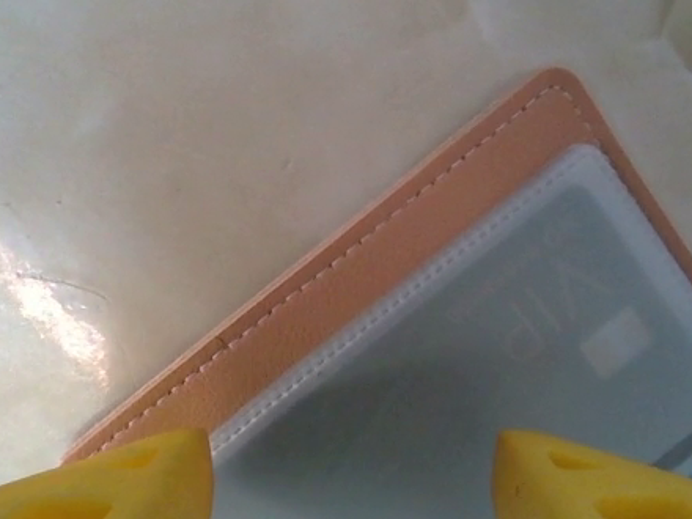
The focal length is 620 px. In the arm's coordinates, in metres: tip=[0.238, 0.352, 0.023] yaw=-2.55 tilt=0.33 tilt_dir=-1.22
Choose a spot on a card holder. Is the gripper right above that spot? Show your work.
Card holder: at (367, 283)
Where the gripper would land: (351, 443)
Offset right in the image ≈ 0.002 m
Offset up in the image ≈ 0.025 m
Image right, in the arm's axes = (cos(yaw), sin(yaw)) = (cos(-2.55), sin(-2.55)) = (-0.830, -0.558)
Image up, in the arm's axes = (-sin(yaw), cos(yaw)) = (0.558, -0.830)
Move = offset right × image right + offset up × image up = 0.002 × (-0.830, -0.558) + 0.025 × (0.558, -0.830) = (0.012, -0.022) m
New position = tip + move = (0.238, 0.352) + (0.012, -0.022) = (0.250, 0.330) m
Length of the move = √(0.012² + (-0.022)²) = 0.025 m
Lined up (within 0.02 m)? 0.025 ≥ 0.02, so no
